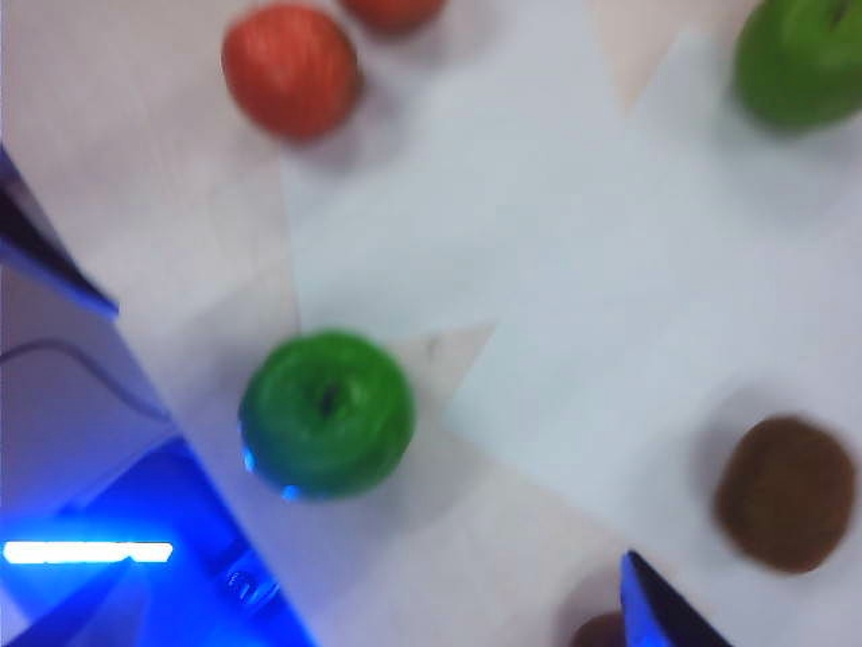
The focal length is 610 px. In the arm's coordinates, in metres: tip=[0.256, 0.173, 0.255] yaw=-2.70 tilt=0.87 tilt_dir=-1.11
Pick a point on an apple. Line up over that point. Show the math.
Apple: at (327, 417)
Where the gripper would land: (437, 537)
Gap right in the picture ~ -0.045 m
Gap up in the picture ~ 0.048 m
Picture right, in the arm's axes = (cos(yaw), sin(yaw)) = (cos(-2.70), sin(-2.70)) = (-0.904, -0.427)
Picture up, in the arm's axes = (-sin(yaw), cos(yaw)) = (0.427, -0.904)
Move = gap right * picture right + gap up * picture up = -0.045 * (-0.904, -0.427) + 0.048 * (0.427, -0.904) = (0.061, -0.024) m
Goal = tip + move = (0.256, 0.173) + (0.061, -0.024) = (0.317, 0.149) m
Length of the move = sqrt(0.061**2 + (-0.024)**2) = 0.066 m
Lined up to begin with (within 0.02 m)? 0.066 >= 0.02, so no
